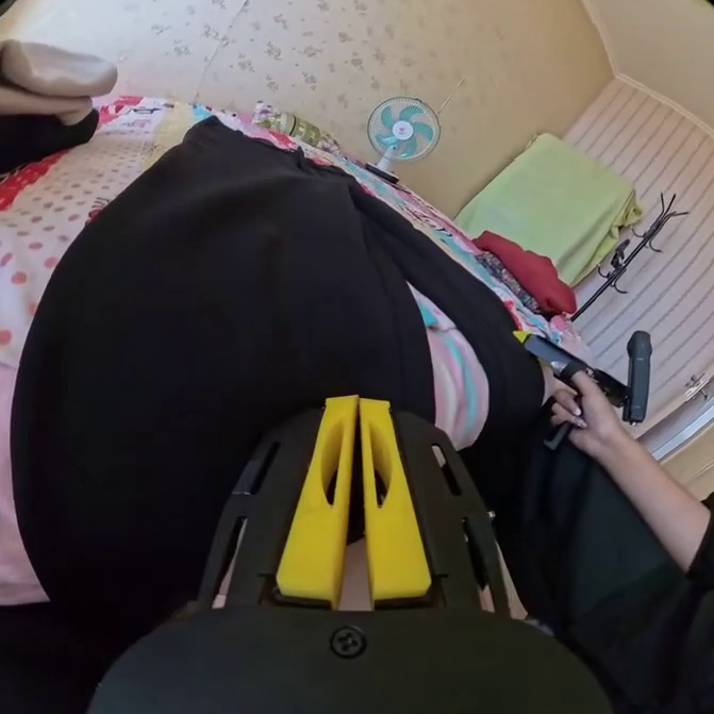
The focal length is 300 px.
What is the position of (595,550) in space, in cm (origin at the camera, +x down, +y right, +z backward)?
(23.6, 31.4, -25.6)

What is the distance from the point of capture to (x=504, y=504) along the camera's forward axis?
17.59 inches

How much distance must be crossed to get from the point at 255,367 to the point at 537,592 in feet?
1.523

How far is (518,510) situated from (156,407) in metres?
0.516

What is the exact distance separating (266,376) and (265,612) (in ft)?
0.358

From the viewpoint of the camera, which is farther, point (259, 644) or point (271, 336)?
point (271, 336)

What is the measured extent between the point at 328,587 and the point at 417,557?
0.074 feet

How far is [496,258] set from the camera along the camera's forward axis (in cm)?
96.3

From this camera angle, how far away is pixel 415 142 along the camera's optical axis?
140.4 centimetres

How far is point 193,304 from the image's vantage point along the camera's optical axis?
13.5 centimetres

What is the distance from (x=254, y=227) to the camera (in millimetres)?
212

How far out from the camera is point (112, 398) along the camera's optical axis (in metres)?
0.093

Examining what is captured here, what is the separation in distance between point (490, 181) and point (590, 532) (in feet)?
8.796

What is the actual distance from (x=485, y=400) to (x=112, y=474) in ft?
0.948

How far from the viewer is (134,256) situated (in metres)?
0.131

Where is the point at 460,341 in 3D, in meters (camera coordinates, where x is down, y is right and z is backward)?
(-0.018, 0.100, -0.284)

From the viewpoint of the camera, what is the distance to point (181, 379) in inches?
4.49

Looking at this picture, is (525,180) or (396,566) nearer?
(396,566)

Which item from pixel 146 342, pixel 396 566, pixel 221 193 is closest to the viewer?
pixel 396 566

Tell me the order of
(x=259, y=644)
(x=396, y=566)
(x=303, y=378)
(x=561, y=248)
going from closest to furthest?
(x=259, y=644)
(x=396, y=566)
(x=303, y=378)
(x=561, y=248)

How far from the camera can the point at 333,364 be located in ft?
0.555

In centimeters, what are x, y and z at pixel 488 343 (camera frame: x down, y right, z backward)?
(-1.9, 14.6, -31.7)

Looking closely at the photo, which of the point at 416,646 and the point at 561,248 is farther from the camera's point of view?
the point at 561,248
